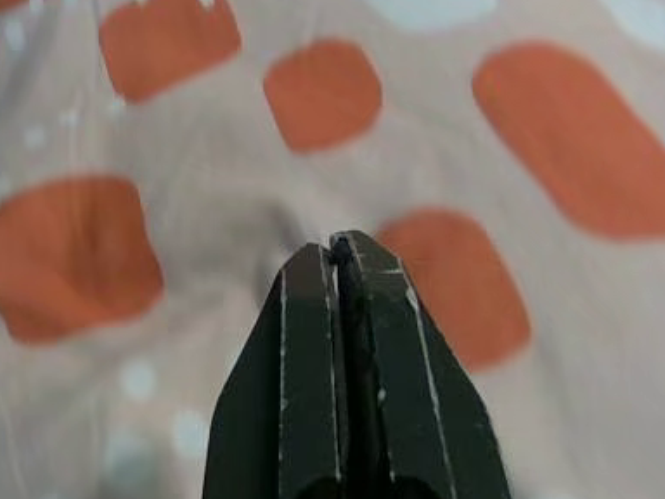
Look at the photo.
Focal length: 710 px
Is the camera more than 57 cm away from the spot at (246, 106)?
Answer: No
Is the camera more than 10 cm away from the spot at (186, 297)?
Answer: Yes
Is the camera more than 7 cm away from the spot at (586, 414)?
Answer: Yes
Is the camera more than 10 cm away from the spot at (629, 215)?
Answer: Yes
